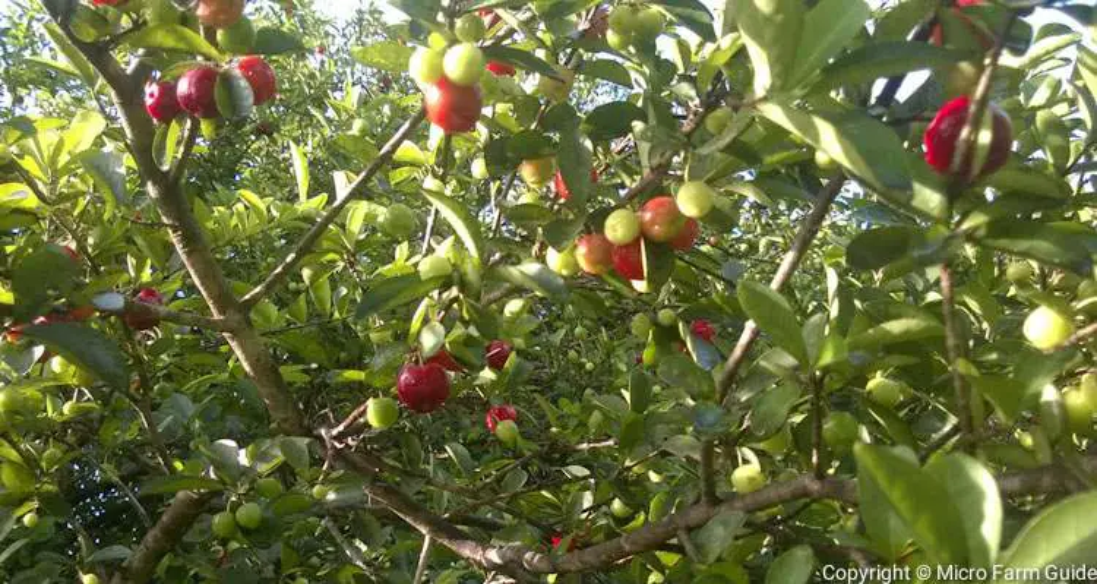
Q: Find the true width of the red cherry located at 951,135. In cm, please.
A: 2.3 cm or so.
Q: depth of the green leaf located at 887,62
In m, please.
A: Maybe 0.320 m.
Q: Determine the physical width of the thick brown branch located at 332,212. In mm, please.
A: Something like 4 mm.
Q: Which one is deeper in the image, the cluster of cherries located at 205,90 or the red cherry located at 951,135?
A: The cluster of cherries lies farther out.
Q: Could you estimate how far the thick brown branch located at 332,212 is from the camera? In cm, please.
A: Estimated at 43.1 cm.
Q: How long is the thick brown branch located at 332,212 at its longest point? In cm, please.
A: Around 9.3 cm, longest side.
